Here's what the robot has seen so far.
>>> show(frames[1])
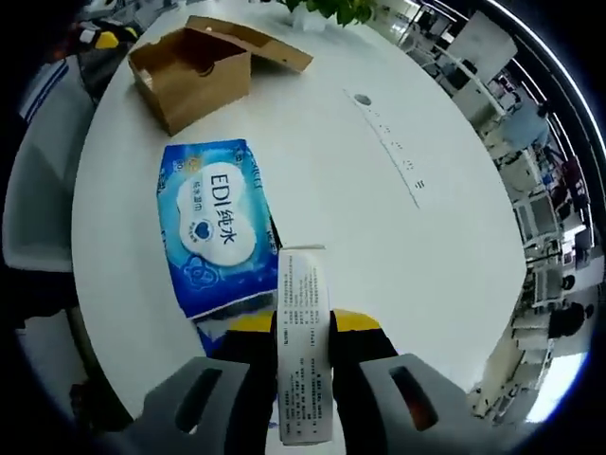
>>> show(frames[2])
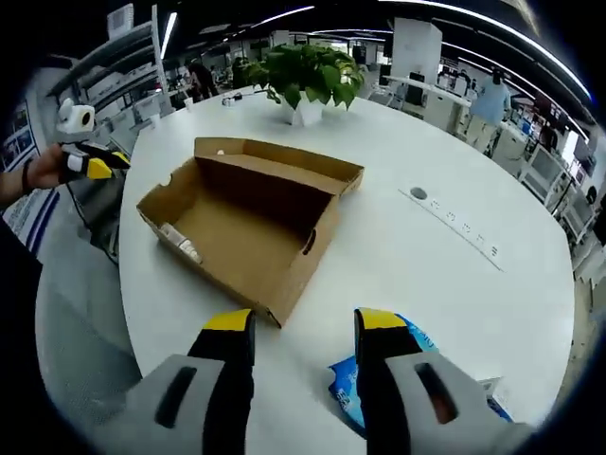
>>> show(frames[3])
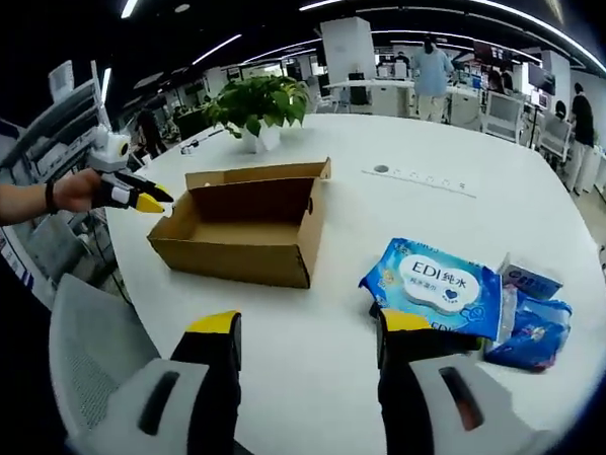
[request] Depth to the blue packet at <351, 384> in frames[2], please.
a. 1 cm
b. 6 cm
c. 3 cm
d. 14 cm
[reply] d
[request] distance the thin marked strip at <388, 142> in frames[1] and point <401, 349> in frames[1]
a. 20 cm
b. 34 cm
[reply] b
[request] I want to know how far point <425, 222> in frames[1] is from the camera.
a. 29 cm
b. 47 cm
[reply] a
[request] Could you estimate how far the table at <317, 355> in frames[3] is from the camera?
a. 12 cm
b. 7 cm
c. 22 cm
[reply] c
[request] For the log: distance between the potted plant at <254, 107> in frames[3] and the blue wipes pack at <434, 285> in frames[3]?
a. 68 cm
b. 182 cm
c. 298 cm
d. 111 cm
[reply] a
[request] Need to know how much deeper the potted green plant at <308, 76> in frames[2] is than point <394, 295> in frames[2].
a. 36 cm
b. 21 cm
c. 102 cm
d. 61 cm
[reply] b
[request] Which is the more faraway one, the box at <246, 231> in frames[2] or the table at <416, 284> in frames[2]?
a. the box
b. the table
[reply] a
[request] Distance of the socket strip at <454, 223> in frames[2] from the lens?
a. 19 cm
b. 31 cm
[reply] b
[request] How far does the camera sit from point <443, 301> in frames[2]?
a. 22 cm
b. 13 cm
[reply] a
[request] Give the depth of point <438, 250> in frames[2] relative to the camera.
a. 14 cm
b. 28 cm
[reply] b
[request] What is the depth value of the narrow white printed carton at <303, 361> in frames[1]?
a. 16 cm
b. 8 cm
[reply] b
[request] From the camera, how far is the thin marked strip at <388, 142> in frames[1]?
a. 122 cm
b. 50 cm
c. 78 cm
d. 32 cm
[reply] d
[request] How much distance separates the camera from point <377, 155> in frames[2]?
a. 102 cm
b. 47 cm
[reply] b
